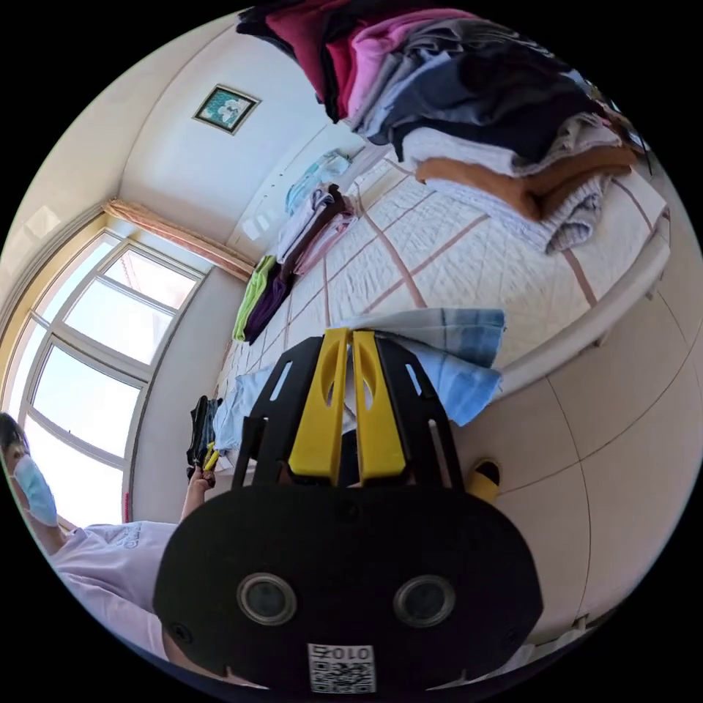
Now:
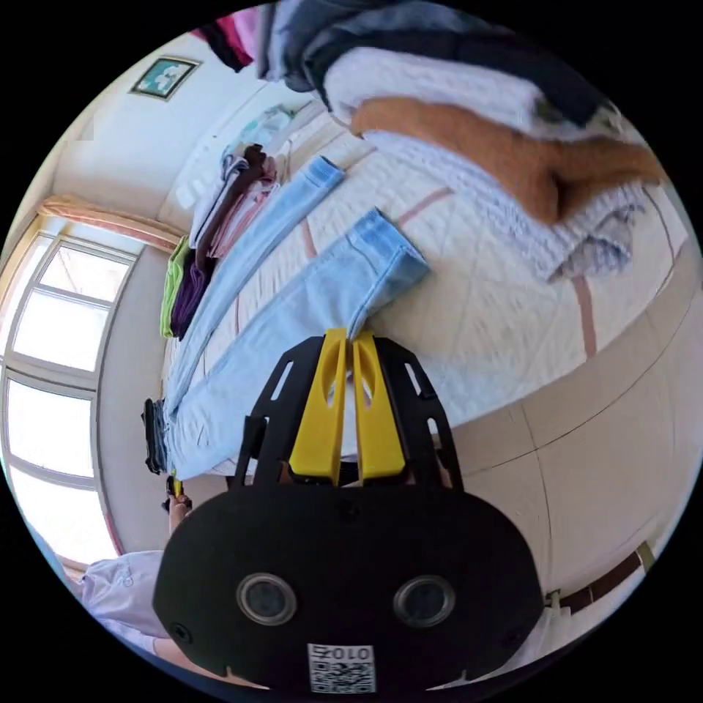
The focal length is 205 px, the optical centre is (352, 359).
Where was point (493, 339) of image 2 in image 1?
[521, 291]
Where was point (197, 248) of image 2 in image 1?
[284, 264]
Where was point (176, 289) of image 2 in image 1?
[257, 297]
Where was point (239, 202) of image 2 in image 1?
[323, 230]
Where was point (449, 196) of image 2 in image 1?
[488, 219]
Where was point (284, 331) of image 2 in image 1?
[378, 309]
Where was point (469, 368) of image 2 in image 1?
[510, 312]
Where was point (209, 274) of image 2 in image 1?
[289, 287]
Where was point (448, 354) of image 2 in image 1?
[496, 303]
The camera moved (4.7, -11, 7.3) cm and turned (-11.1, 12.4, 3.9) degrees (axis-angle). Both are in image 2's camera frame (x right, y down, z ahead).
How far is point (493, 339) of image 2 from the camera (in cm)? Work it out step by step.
Same point in image 1: (521, 291)
Lens distortion: too large to triangulate
Estimated depth ≈ 12.2 cm
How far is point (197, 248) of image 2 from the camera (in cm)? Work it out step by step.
Same point in image 1: (284, 264)
Lens distortion: too large to triangulate
Estimated depth ≈ 42.9 cm
